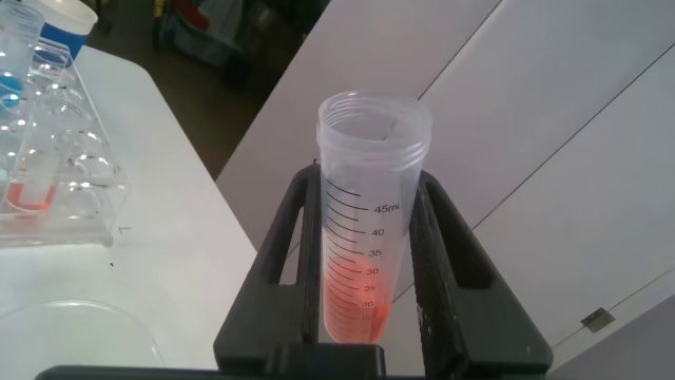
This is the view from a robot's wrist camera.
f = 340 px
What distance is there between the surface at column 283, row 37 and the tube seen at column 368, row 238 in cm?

Approximately 347 cm

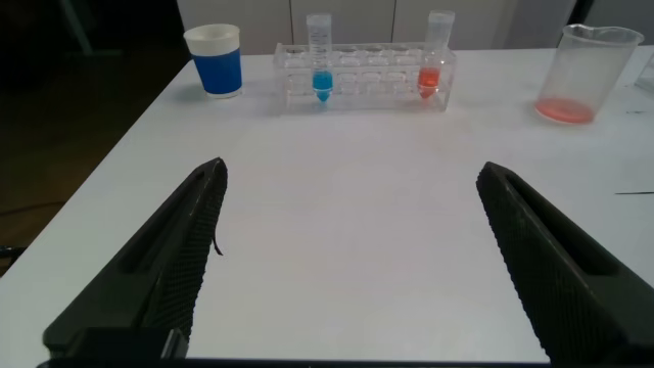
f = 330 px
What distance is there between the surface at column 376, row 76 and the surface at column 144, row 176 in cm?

Approximately 31 cm

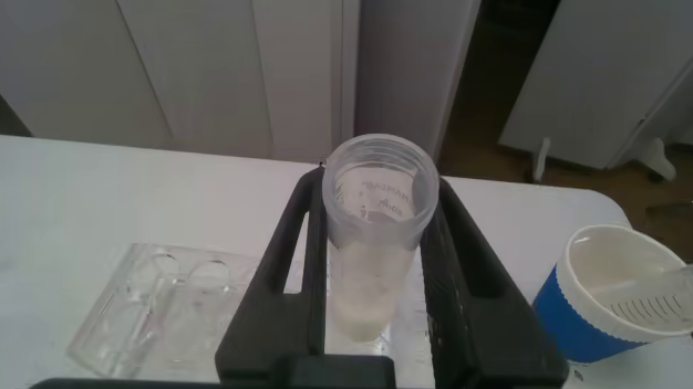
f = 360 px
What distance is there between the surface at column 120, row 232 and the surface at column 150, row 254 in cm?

Approximately 8 cm

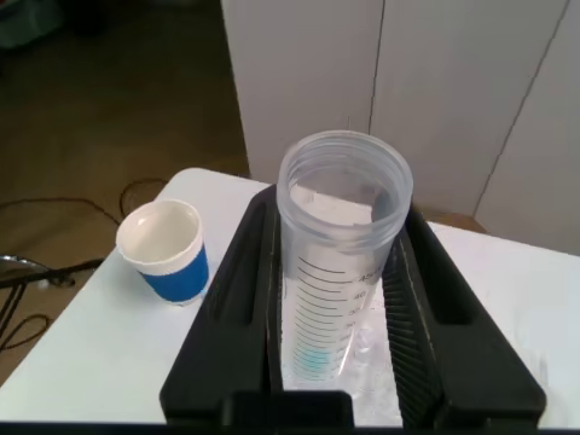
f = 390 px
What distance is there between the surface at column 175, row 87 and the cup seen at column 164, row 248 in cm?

Approximately 203 cm

